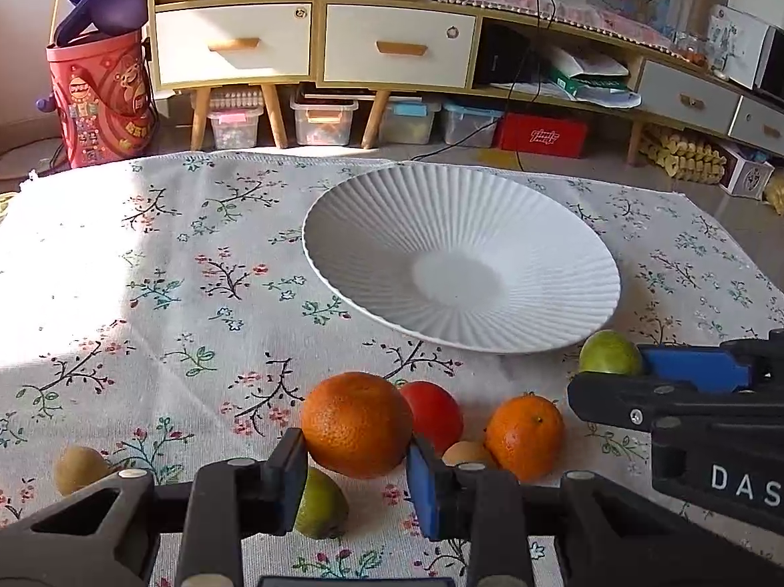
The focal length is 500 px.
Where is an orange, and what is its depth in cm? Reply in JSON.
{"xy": [354, 418], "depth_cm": 14.0}
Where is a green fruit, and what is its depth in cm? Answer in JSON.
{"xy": [610, 351], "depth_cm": 17.3}
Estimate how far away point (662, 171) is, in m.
1.43
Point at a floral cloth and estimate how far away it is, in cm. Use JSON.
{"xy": [145, 313], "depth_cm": 30.0}
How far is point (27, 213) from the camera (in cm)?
36.7
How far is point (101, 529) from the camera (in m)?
0.07
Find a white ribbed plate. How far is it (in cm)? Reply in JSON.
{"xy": [469, 259], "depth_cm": 36.3}
